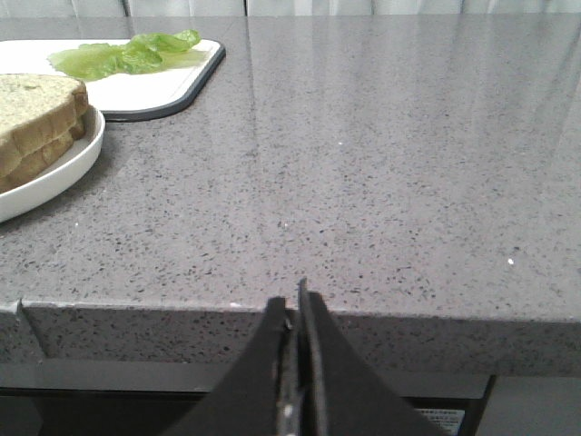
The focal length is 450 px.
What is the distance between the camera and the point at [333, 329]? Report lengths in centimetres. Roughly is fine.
I'd estimate 9 centimetres.

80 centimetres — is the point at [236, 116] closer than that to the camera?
Yes.

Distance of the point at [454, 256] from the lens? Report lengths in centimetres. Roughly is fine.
22 centimetres or so.

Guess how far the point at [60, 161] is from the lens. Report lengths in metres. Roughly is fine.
Maybe 0.31 metres.

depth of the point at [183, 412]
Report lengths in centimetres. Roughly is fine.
It's roughly 23 centimetres from the lens.

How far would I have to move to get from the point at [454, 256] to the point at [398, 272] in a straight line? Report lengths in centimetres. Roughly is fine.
~3 centimetres

